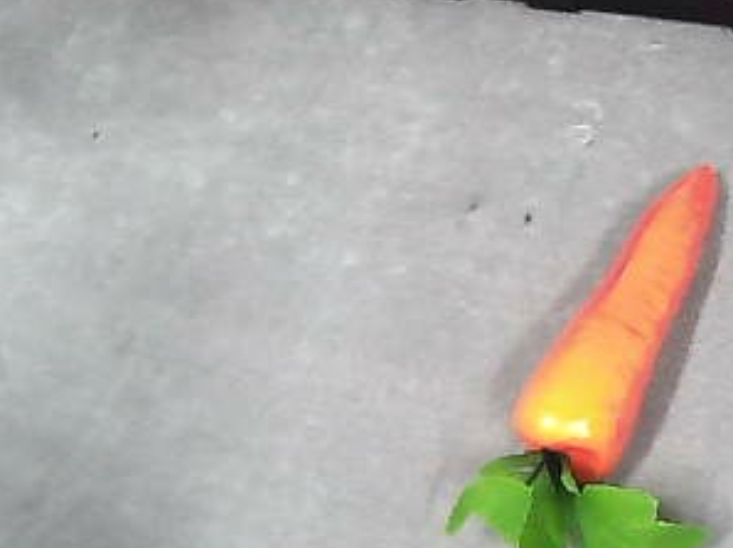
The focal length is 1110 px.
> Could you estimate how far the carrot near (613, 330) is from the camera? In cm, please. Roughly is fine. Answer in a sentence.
From the viewpoint of this photo, the carrot near (613, 330) is 38 centimeters away.
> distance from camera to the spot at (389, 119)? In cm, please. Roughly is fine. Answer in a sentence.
The camera sees the spot at (389, 119) at a depth of 50 centimeters.
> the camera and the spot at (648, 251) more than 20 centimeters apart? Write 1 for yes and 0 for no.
1
